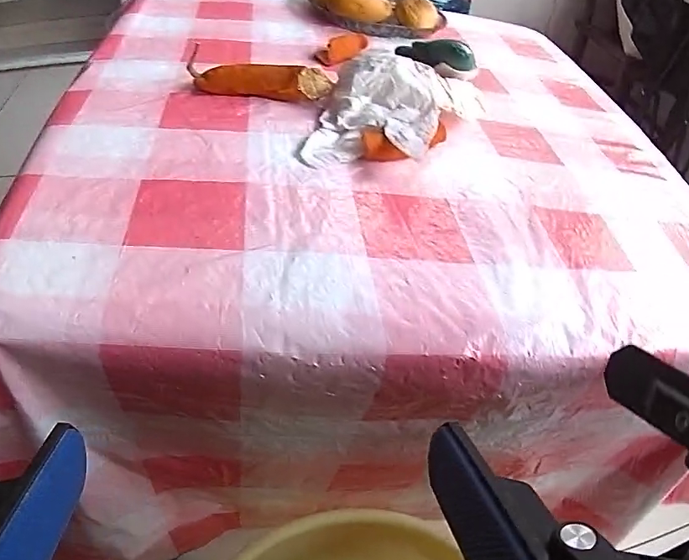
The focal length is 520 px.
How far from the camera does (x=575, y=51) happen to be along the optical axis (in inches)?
54.91

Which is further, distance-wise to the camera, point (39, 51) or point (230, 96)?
point (39, 51)

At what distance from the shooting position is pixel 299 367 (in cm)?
19.6

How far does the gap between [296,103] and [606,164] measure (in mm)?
239

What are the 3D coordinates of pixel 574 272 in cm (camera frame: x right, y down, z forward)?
(12.4, -0.5, 25.8)

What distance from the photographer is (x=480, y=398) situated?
0.222 metres

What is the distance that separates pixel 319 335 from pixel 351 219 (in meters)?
0.077

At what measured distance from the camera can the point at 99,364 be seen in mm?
184

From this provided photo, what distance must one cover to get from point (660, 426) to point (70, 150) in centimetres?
30.2

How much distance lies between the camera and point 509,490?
3.47 inches

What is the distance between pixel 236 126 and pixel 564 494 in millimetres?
382

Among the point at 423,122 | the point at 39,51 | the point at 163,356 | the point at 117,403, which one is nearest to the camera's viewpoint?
the point at 163,356

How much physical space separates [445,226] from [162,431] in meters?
0.175

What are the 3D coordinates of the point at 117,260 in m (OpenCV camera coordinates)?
(-0.097, -0.009, 0.207)

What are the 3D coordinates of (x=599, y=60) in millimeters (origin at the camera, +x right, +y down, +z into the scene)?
(796, -652, 1330)

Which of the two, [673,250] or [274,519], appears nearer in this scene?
[673,250]

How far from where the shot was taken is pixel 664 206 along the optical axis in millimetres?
331

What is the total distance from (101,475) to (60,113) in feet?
0.740

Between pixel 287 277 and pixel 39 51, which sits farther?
pixel 39 51

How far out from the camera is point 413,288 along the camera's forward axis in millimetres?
228

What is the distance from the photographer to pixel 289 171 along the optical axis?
27.6 centimetres

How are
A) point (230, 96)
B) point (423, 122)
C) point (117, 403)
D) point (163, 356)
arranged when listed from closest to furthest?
point (163, 356)
point (117, 403)
point (423, 122)
point (230, 96)

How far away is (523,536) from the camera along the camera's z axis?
7.6cm
